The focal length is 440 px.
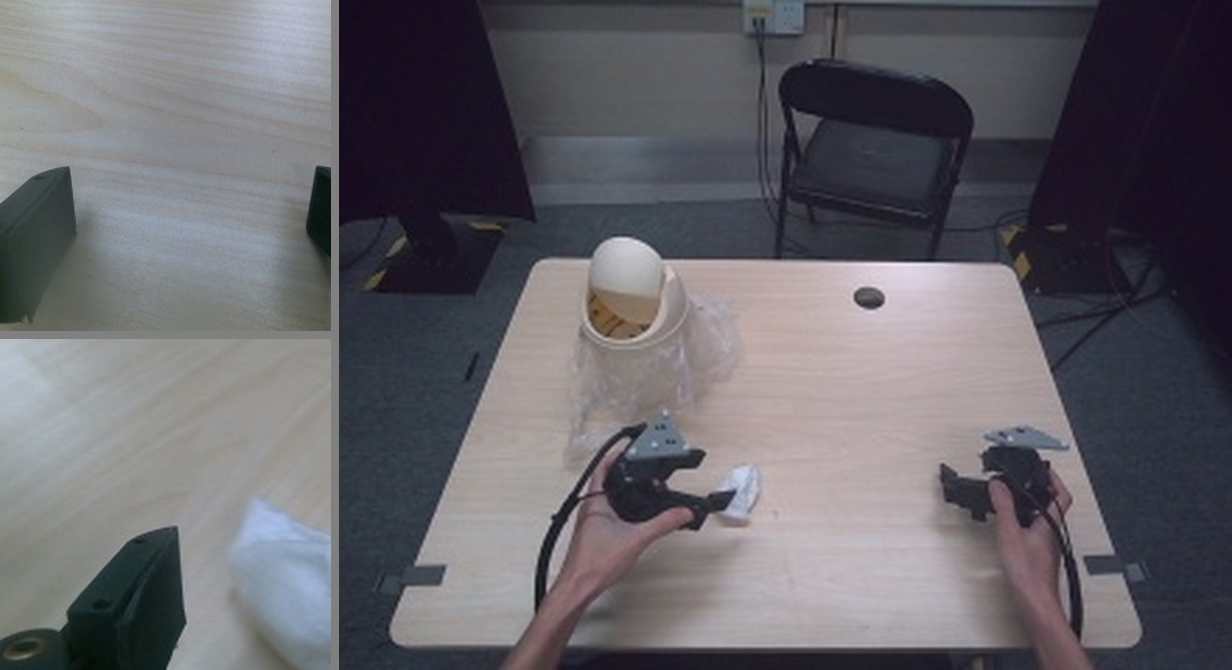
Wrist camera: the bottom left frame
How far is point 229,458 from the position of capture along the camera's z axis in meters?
0.20

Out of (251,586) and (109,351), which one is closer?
(251,586)

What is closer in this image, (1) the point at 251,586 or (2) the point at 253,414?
(1) the point at 251,586

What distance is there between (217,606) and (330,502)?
2.74 inches

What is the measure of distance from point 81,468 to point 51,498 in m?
0.02

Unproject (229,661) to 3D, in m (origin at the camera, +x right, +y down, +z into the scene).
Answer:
(0.022, 0.056, 0.151)

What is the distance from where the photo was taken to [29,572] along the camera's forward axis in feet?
0.59

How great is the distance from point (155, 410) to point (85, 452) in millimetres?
41

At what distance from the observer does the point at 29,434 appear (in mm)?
225

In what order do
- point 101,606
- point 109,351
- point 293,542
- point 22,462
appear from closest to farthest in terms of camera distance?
1. point 101,606
2. point 293,542
3. point 22,462
4. point 109,351

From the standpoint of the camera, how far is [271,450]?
205 millimetres

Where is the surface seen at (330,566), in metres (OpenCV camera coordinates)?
(0.048, 0.018, 0.120)

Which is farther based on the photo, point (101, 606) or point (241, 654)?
point (241, 654)

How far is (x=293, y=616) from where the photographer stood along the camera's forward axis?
12.4cm

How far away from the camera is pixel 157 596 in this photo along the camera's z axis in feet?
0.28

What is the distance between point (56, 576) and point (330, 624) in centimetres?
10.7

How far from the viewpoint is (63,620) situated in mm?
168

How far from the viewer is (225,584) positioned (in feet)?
0.55

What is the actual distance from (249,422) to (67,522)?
97 mm

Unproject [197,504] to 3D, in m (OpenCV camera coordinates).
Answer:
(0.014, 0.000, 0.191)

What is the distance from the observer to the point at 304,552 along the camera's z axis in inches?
4.90

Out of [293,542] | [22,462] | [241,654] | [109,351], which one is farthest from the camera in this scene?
[109,351]

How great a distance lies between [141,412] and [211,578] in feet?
0.32
